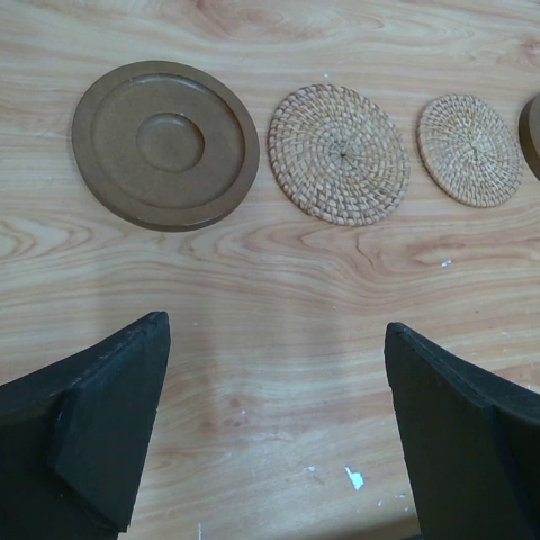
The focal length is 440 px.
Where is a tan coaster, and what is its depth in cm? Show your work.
Location: (336, 154)
Edge pixels: (283, 101), (392, 210)
Size in pixels = sqrt((392 - 283)^2 + (210 - 101)^2) = 154 px
Actual size ≈ 10.6 cm
Depth = focal length * actual size / size in pixels = 440 * 10.6 / 154 = 30.3 cm
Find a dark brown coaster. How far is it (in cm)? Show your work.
Location: (164, 140)
Edge pixels: (73, 145), (258, 145)
Size in pixels = 258 - 73 = 185 px
Actual size ≈ 10.8 cm
Depth = focal length * actual size / size in pixels = 440 * 10.8 / 185 = 25.7 cm
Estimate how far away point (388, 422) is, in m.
0.27
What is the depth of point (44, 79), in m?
0.26
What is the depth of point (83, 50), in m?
0.27
